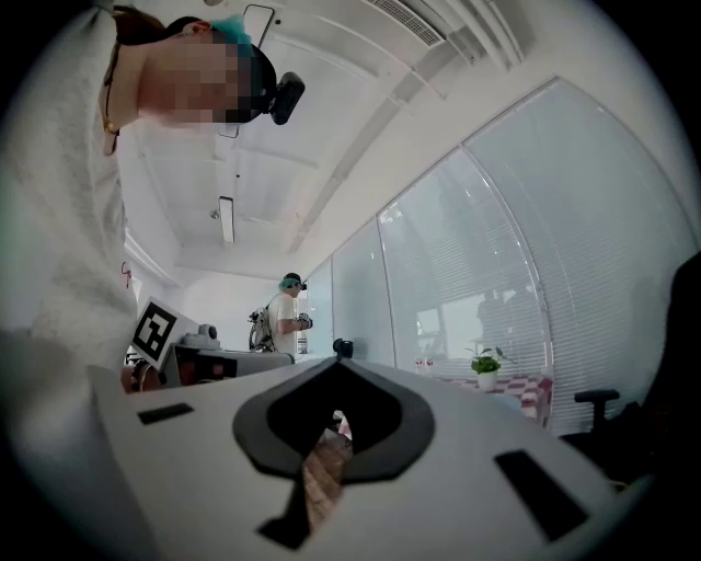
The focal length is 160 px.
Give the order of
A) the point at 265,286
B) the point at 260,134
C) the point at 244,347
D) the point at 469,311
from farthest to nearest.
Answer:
the point at 265,286, the point at 244,347, the point at 260,134, the point at 469,311

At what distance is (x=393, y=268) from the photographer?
4.807ft

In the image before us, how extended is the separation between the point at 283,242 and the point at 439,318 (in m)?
3.598

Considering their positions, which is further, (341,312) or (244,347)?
(244,347)

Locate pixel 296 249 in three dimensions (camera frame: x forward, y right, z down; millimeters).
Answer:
(4026, -1210, -738)

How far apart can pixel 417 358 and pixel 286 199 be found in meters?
2.948

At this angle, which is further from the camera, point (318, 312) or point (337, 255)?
point (318, 312)

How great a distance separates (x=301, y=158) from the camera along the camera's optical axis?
2015 millimetres

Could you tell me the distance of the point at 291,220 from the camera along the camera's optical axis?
3134mm

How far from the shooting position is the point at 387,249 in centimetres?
155.4

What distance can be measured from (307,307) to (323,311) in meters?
0.751

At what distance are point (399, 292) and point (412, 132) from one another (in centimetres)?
166.8

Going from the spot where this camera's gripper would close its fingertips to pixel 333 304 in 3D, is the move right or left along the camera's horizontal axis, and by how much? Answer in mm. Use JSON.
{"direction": "left", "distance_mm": 151}

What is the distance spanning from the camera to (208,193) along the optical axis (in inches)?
82.15

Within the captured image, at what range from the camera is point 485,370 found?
554mm

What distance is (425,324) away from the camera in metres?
1.134

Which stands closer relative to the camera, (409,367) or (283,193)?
(409,367)

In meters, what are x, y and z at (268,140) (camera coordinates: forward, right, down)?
(1.684, -0.989, -1.807)

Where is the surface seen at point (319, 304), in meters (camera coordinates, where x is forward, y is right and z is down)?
(2.739, -0.425, 0.426)

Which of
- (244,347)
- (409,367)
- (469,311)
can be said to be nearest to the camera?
(469,311)

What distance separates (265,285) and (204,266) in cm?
141.9

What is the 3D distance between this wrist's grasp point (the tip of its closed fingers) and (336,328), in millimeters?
2174

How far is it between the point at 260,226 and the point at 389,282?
289.8 cm

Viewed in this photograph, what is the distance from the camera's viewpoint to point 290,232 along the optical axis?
343.6 cm

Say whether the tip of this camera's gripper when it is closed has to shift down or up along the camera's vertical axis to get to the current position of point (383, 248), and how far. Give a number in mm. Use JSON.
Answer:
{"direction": "up", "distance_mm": 355}

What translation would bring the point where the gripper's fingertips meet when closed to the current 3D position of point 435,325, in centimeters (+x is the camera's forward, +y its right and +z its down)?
(96.2, 65.2, 28.3)

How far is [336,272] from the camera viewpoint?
2.354 meters
